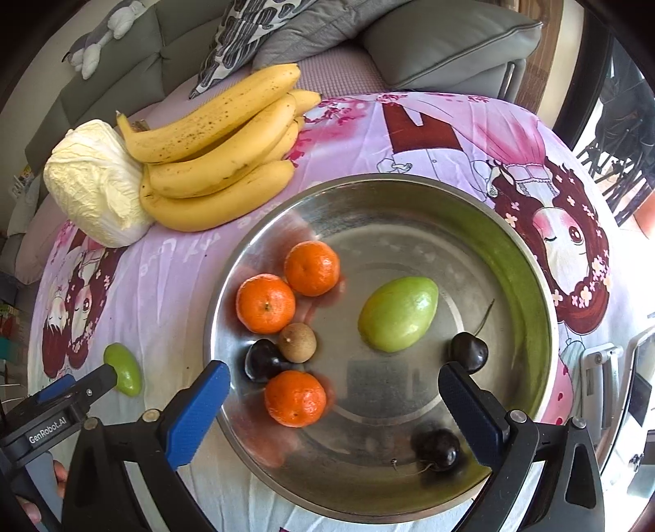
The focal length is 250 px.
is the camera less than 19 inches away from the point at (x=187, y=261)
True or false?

true

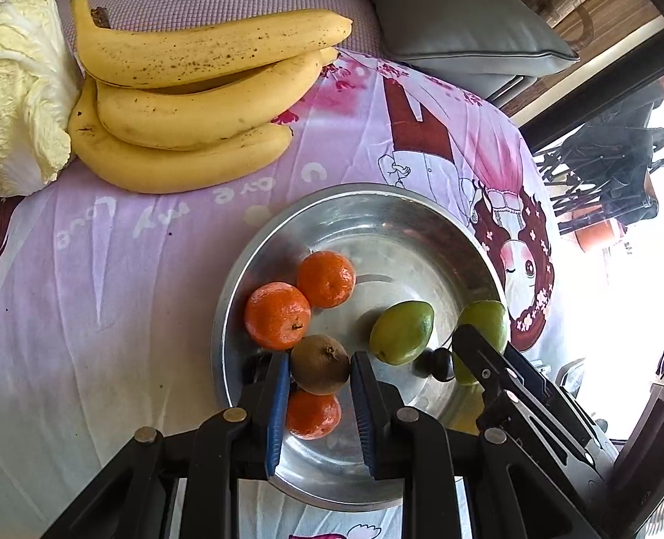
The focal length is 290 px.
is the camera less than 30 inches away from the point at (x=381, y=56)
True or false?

true

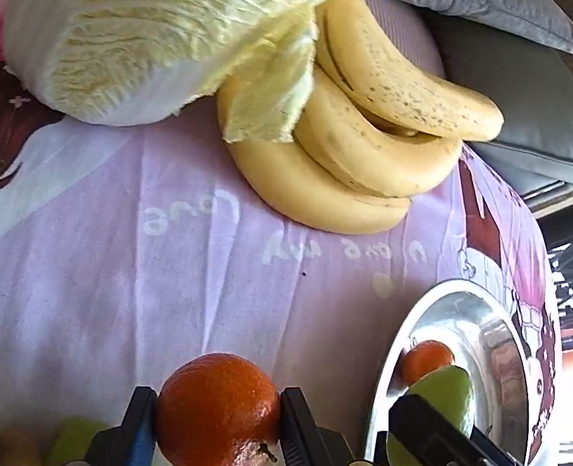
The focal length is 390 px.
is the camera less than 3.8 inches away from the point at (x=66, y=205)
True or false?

false

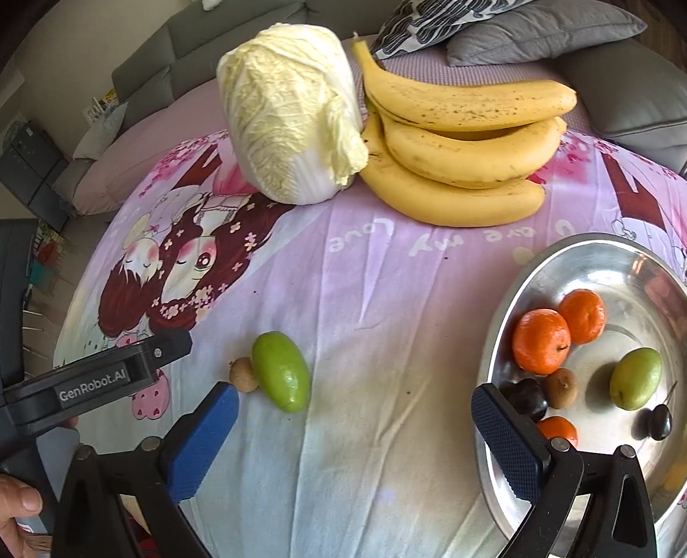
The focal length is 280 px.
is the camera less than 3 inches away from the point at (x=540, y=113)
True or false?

false

